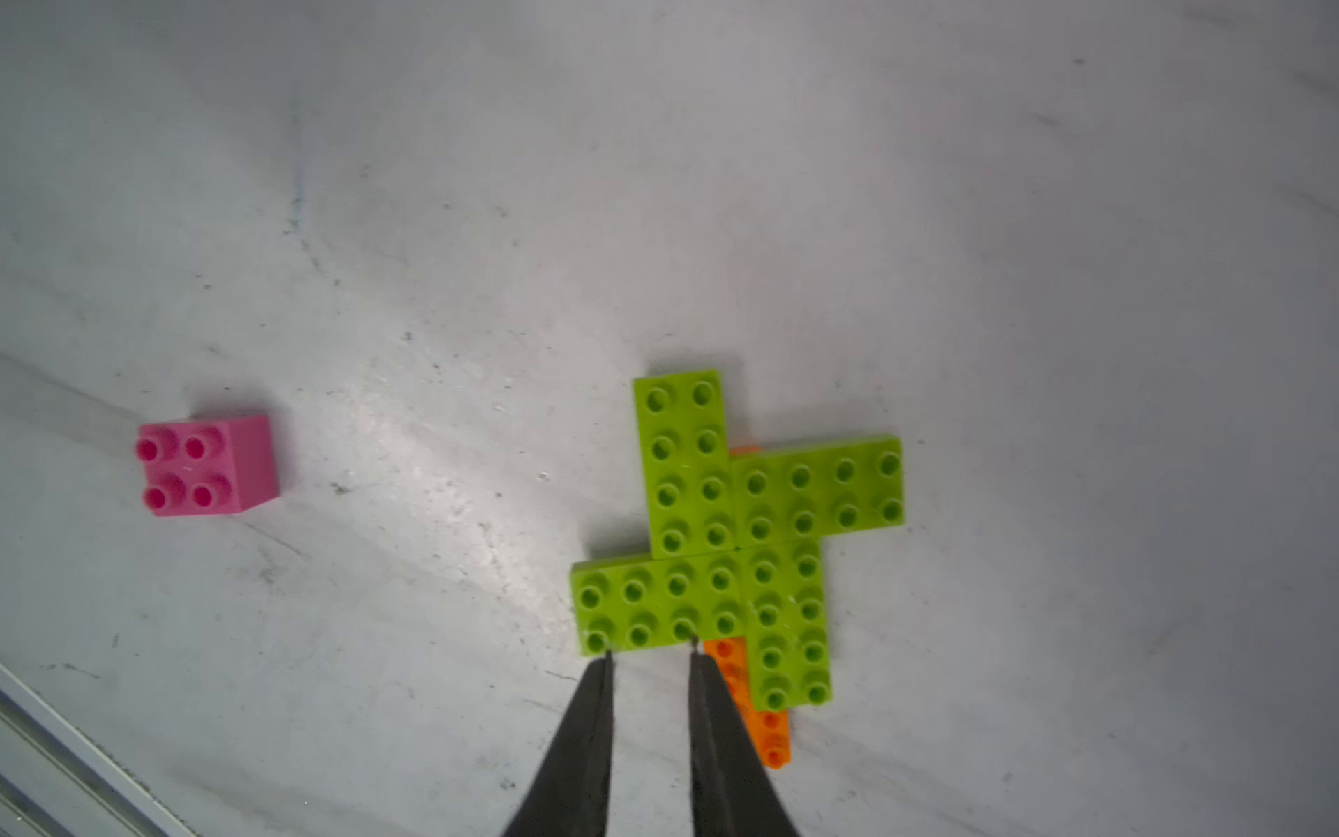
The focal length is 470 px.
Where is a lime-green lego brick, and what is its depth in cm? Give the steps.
Pixel: (681, 411)
Edges: (675, 374), (695, 554)
Apparent size = √((695 − 675)² + (554 − 374)²) = 181 px
True size ≈ 6.2 cm
Distance = focal length × true size ÷ apparent size = 470 × 6.2 ÷ 181 = 16.1 cm
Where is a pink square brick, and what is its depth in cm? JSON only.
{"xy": [206, 460], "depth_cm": 16.6}
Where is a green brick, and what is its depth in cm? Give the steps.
Pixel: (783, 570)
Edges: (779, 545), (793, 706)
Apparent size = √((793 − 779)² + (706 − 545)²) = 162 px
True size ≈ 6.0 cm
Distance = focal length × true size ÷ apparent size = 470 × 6.0 ÷ 162 = 17.4 cm
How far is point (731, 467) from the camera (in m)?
0.171
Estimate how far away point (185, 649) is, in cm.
19.5
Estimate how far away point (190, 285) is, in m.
0.177
